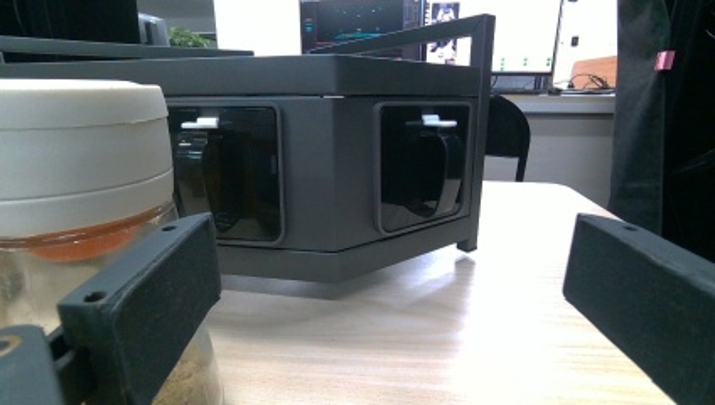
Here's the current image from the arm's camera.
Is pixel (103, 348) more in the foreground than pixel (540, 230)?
Yes
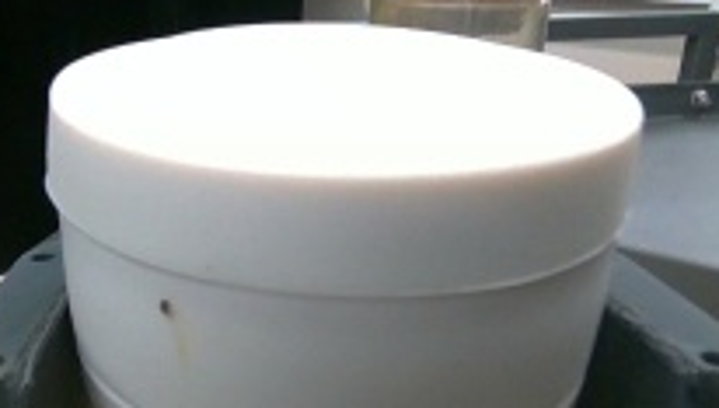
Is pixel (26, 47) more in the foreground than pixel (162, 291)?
No
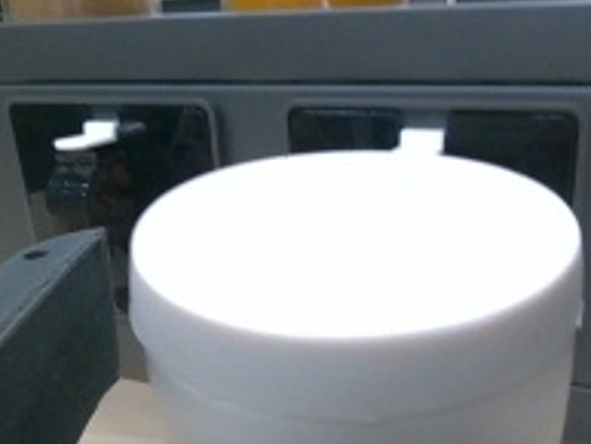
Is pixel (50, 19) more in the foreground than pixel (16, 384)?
No
